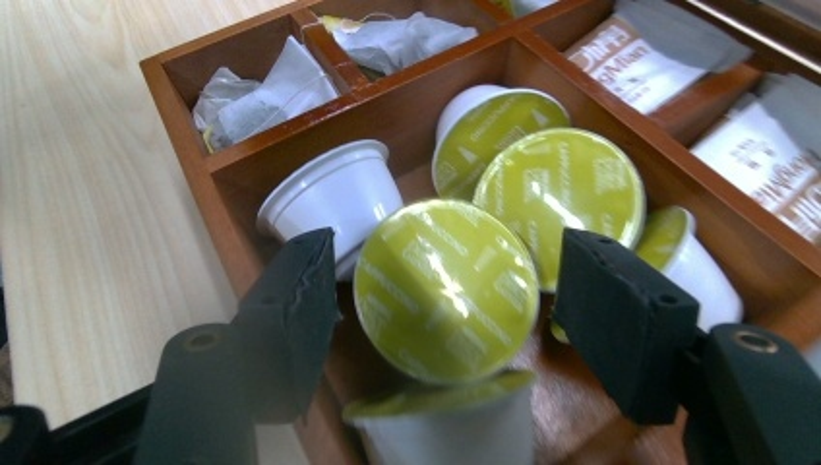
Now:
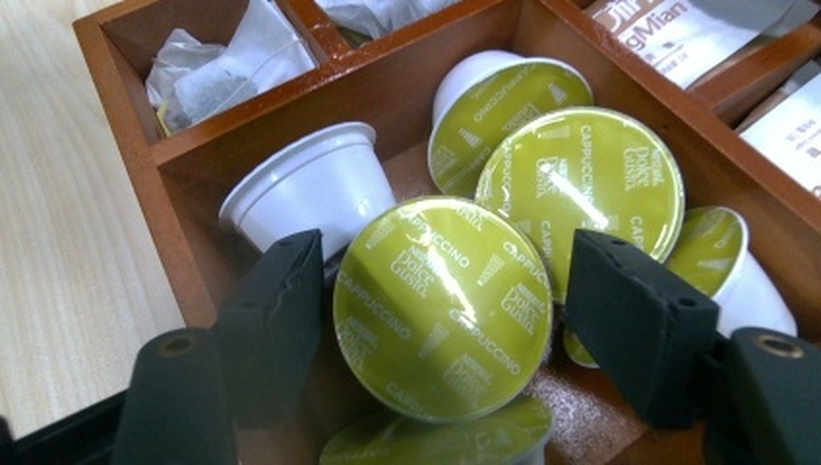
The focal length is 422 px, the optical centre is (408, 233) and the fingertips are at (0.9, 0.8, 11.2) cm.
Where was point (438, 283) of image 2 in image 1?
[441, 268]
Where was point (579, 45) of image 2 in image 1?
[558, 79]
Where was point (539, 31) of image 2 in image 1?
[524, 69]
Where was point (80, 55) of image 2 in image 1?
[145, 88]
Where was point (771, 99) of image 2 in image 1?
[719, 123]
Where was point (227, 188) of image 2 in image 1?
[264, 193]
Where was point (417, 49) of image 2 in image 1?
[423, 82]
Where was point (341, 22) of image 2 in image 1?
[360, 61]
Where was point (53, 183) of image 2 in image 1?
[102, 199]
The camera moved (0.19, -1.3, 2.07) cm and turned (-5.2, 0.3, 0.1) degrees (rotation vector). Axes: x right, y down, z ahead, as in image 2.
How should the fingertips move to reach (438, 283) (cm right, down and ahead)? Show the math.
Same point in image 1: (441, 268)
Lens distortion: small
With the camera's turn undone = (441, 268) rotated by (5.2, -0.3, -0.1) degrees = (439, 230)
Shift in y = 230 - 283 = -53 px
Pixels from centre = 230 - 233 = -3 px
Depth = (focal length * move down - pixels from centre * move ahead) / shift = (422 * (-1.3) - (-3) * 2.07) / (-53) = (-548.6 - (-6.21)) / (-53) = -542.39 / (-53) = 10.2 cm
Right of the camera = (x - centre x) * depth / focal length = (438 - 408) * 10.2 / 422 = 0.7 cm
Down from the camera = (y - centre y) * depth / focal length = (283 - 233) * 10.2 / 422 = 1.2 cm
Offset = (right, down, depth) - fingertips = (0.7, 1.2, 10.2) - (0.9, 0.8, 11.2) = (-0.2, 0.4, -1.0) cm
Is that point where the fingertips would close? yes
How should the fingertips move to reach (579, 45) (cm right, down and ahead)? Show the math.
Same point in image 1: (558, 79)
Lens distortion: small
With the camera's turn undone = (558, 79) rotated by (5.2, -0.3, -0.1) degrees = (561, 34)
Shift in x = 561 - 579 = -18 px
Pixels from centre = 561 - 408 = 153 px
Depth = (focal length * move right - pixels from centre * move ahead) / shift = (422 * 0.19 - 153 * 2.07) / (-18) = (80.18 - 316.71) / (-18) = -236.53 / (-18) = 13.1 cm
Right of the camera = (x - centre x) * depth / focal length = (579 - 408) * 13.1 / 422 = 5.3 cm
Down from the camera = (y - centre y) * depth / focal length = (45 - 233) * 13.1 / 422 = -5.8 cm
Offset = (right, down, depth) - fingertips = (5.3, -5.8, 13.1) - (0.9, 0.8, 11.2) = (4.4, -6.6, 1.9) cm
Is that point where the fingertips would close? no
